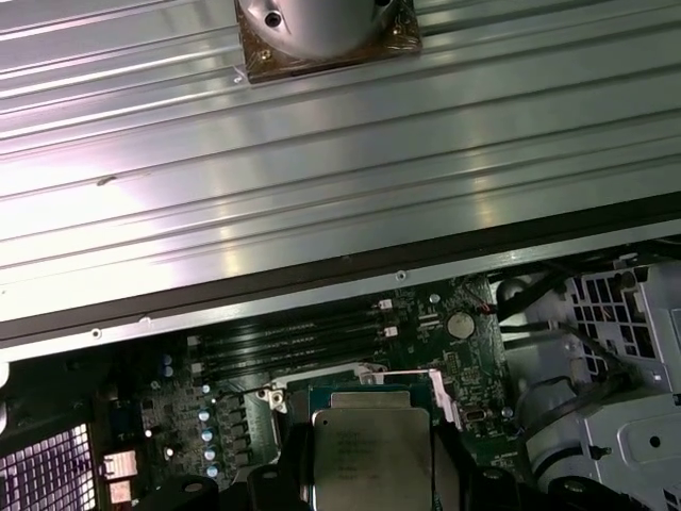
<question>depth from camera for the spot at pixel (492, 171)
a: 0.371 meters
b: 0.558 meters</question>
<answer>a</answer>
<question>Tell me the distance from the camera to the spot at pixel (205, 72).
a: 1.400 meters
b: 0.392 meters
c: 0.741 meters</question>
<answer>b</answer>
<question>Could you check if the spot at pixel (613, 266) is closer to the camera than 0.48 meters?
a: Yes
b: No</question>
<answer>a</answer>
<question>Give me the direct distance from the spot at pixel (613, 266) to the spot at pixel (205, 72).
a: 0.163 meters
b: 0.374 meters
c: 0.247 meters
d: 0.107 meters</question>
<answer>b</answer>
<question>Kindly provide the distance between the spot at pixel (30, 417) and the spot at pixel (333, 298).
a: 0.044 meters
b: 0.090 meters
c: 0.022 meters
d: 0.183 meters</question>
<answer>d</answer>
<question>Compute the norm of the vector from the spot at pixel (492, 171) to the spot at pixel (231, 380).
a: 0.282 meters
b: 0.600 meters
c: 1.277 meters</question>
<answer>a</answer>
